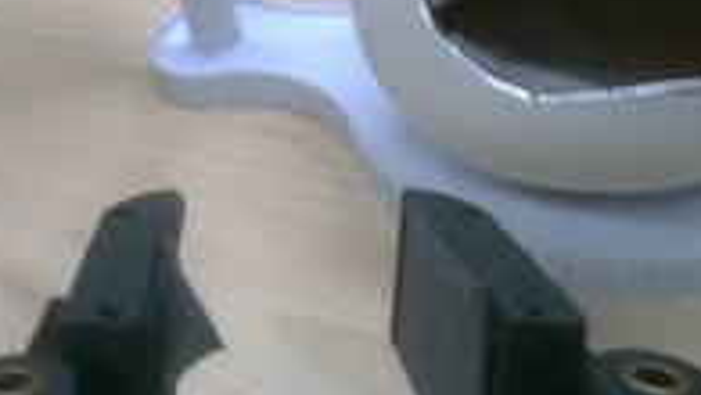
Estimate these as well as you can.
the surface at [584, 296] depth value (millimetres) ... 225
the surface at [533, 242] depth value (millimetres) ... 224
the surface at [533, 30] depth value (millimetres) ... 239
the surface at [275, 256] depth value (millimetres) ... 247
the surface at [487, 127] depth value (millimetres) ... 194
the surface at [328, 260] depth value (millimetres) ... 244
